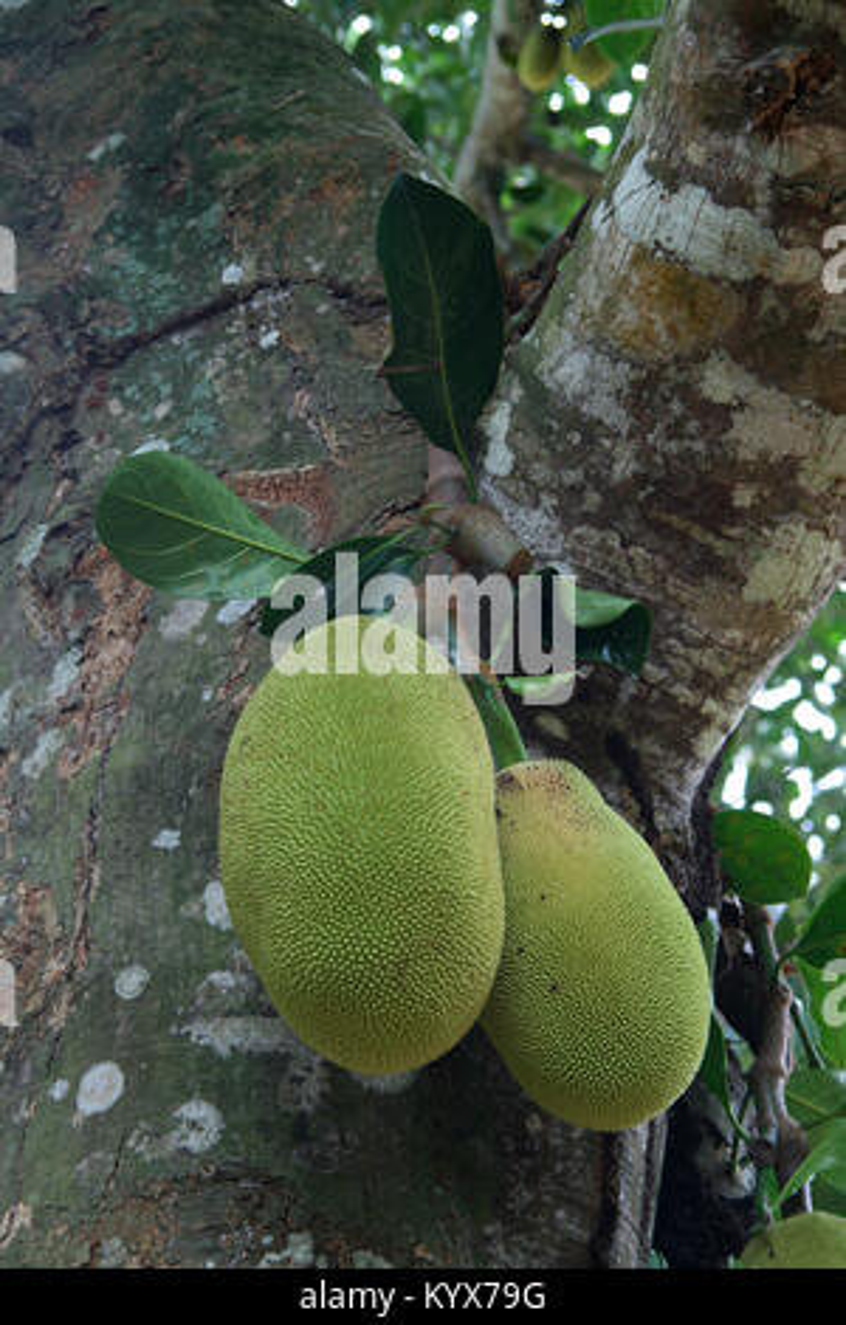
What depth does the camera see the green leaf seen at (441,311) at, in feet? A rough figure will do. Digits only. 5
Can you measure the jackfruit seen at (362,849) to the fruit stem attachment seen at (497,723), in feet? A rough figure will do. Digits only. 1
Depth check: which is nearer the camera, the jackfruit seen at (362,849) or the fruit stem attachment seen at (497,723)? jackfruit
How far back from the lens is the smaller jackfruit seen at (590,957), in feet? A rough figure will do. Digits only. 4
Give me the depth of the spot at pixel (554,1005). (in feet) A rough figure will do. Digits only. 4
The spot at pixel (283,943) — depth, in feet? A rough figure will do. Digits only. 4
